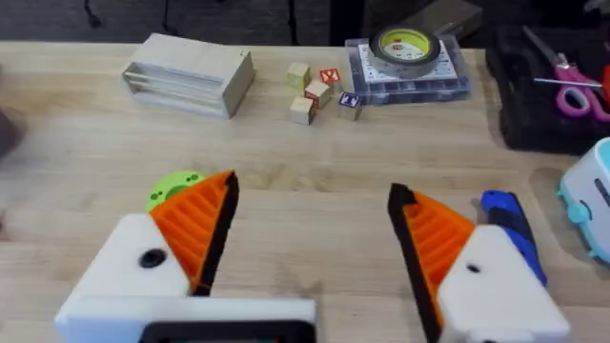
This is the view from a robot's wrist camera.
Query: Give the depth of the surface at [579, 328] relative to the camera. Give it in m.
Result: ~0.380 m
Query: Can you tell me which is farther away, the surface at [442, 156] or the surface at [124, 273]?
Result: the surface at [442, 156]
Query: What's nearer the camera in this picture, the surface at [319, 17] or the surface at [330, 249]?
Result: the surface at [330, 249]
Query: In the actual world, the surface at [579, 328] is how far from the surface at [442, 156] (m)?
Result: ~0.252 m
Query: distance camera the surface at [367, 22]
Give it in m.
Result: ~2.189 m
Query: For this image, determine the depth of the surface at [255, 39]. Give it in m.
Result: ~2.101 m
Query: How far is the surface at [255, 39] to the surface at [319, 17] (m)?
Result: ~0.445 m
